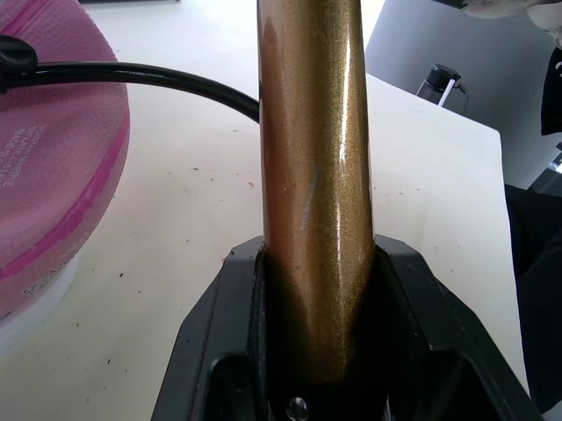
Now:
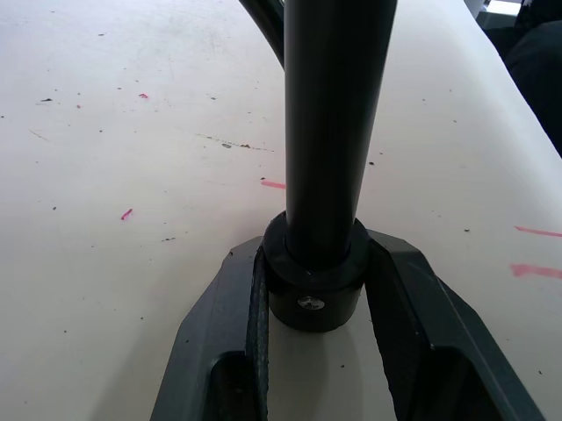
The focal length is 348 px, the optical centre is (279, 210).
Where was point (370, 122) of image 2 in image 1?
on the gripper
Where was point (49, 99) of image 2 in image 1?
[198, 178]
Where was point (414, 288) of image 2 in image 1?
on the gripper
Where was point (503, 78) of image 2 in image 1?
[500, 259]
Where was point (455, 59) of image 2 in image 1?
[470, 233]
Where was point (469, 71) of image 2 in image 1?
[476, 245]
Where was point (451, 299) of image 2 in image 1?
on the gripper
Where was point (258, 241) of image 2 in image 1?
on the gripper
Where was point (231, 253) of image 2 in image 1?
on the gripper
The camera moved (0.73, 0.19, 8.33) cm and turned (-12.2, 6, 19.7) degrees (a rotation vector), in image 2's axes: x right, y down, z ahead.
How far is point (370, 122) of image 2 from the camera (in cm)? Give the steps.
In image 1: it moves with the camera, so can't triangulate
Depth by eye: about 6.2 cm
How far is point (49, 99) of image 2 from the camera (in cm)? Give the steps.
In image 1: (198, 178)
Lens distortion: small
With the camera's turn undone = (198, 178) rotated by (12.2, -6, -19.7) degrees = (136, 138)
Shift in x = 136 - 49 = 87 px
Pixels from centre = 136 - 279 = -143 px
Depth = (focal length * move right - pixels from centre * move ahead) / shift = (348 * 0.73 - (-143) * 8.33) / 87 = (254.04 - (-1191.19)) / 87 = 1445.23 / 87 = 16.6 cm
